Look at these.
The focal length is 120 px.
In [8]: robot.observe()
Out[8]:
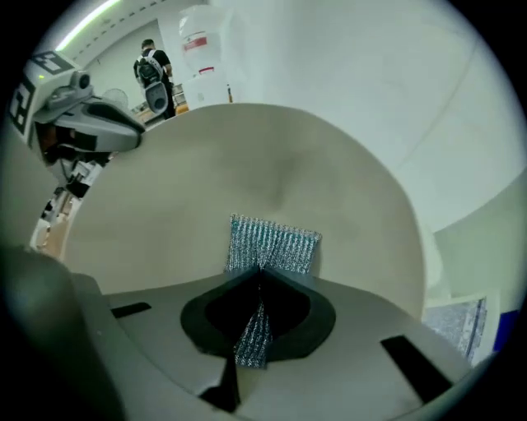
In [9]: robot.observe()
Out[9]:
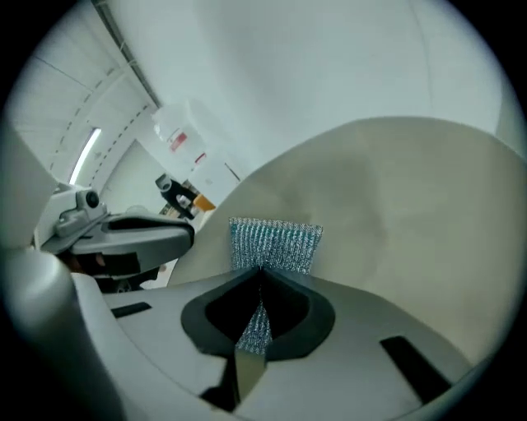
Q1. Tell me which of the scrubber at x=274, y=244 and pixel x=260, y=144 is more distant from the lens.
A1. pixel x=260, y=144

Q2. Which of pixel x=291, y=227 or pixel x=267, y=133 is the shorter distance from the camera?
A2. pixel x=291, y=227

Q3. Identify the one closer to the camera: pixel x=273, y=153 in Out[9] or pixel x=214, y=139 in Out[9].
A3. pixel x=273, y=153 in Out[9]

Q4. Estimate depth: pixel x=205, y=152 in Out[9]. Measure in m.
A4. 0.917

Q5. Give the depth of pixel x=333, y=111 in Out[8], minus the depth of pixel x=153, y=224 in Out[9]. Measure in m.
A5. 0.067

